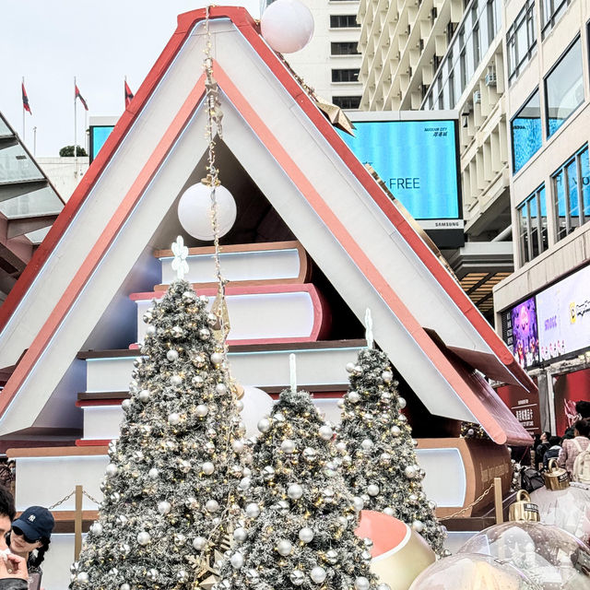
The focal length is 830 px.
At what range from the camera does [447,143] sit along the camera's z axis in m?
20.0

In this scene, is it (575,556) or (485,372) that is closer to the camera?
(575,556)

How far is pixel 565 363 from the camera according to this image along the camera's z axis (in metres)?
19.5

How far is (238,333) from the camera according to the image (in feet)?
22.2

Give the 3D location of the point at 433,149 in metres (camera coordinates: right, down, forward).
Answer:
(3.35, -3.50, 20.00)

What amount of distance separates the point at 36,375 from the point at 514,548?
4809mm

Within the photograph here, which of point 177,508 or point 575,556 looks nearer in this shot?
point 575,556

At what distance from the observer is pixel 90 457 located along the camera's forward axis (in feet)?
20.7

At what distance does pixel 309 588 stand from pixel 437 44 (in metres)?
39.4

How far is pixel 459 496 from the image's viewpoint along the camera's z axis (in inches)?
240

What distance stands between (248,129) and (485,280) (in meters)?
23.5

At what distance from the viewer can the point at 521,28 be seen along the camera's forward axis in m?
23.9

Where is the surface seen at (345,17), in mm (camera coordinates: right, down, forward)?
(4159, -23009, 68625)

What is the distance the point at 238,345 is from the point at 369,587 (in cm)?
358

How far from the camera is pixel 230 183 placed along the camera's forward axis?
27.1ft

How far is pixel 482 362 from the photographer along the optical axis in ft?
21.6

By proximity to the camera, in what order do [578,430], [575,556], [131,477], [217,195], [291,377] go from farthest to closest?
1. [578,430]
2. [217,195]
3. [131,477]
4. [291,377]
5. [575,556]

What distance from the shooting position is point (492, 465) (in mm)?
7246

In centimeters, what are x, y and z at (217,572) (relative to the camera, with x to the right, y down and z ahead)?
(-39, 140, 420)

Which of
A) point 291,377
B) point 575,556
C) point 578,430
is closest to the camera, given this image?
point 575,556

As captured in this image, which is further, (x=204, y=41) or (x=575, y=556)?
(x=204, y=41)

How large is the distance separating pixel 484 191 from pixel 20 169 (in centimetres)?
2320

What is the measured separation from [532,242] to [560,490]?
67.8ft
